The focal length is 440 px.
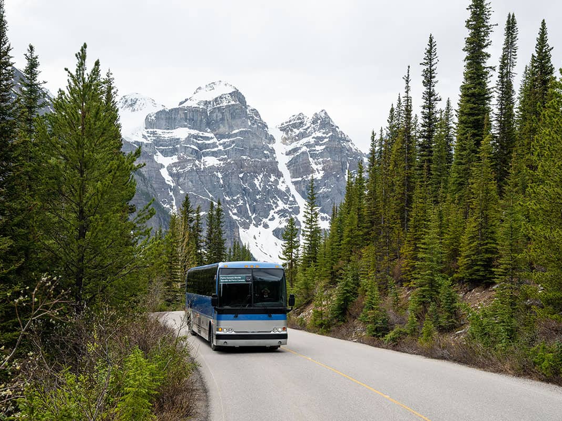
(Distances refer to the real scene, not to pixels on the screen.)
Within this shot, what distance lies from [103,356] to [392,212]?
34.4m

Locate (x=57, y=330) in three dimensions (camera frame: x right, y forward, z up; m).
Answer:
(-6.56, 12.74, -3.52)

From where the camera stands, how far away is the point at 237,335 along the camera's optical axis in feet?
52.9

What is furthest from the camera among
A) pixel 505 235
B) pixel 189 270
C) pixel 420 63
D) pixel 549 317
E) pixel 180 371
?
pixel 420 63

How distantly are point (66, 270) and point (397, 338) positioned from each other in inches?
542

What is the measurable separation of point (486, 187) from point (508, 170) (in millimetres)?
6960

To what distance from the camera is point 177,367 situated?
992cm

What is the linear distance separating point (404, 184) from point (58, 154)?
32152mm

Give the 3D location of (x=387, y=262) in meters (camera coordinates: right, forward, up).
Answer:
(8.46, 34.51, -4.15)

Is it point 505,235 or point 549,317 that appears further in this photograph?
point 505,235

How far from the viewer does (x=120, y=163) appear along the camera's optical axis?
589 inches

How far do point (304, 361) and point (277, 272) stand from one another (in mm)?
4082

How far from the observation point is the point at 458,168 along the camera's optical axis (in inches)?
1431

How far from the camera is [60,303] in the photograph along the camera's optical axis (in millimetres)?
13493

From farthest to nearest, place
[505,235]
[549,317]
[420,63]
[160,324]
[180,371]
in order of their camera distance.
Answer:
[420,63]
[505,235]
[160,324]
[549,317]
[180,371]

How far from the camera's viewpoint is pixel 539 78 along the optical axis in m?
35.5

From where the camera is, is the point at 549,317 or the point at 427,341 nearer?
the point at 549,317

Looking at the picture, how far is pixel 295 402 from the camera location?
8.89 m

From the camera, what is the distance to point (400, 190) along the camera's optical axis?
131 feet

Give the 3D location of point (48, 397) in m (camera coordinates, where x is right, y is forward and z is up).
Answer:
(-2.84, 5.29, -2.28)

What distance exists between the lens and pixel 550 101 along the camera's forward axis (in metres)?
12.9

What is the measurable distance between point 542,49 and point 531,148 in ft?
46.1
